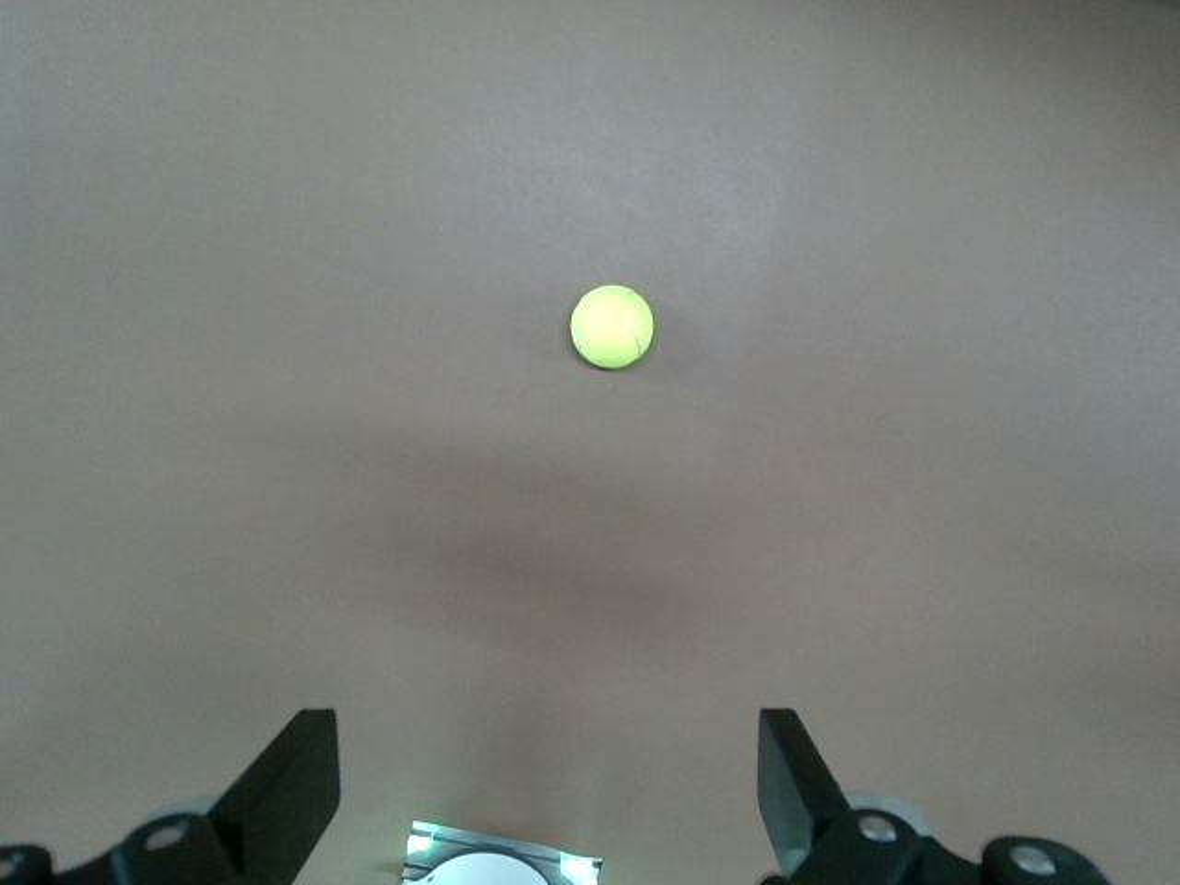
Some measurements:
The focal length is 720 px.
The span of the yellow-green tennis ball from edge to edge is 2.6 inches.
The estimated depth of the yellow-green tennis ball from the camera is 21.9 inches.
